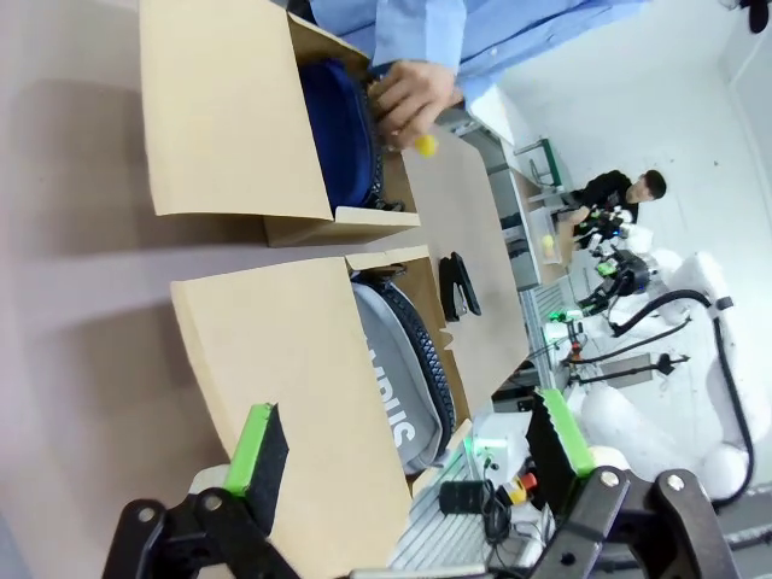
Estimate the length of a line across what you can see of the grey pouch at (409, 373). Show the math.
Physical span ≈ 19.6 cm
Endpoints: (382, 278), (435, 461)
Apparent span = √((435 − 382)² + (461 − 278)²) = 191 px
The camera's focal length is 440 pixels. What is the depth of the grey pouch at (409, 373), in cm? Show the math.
Distance = focal length × physical span ÷ apparent span = 440 × 19.6 ÷ 191 = 45.2 cm
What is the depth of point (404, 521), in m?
0.361
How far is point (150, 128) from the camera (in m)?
0.216
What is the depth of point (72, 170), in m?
0.263
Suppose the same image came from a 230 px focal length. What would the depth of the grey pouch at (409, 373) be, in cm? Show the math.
Distance = focal length × physical span ÷ apparent span = 230 × 19.6 ÷ 191 = 23.6 cm
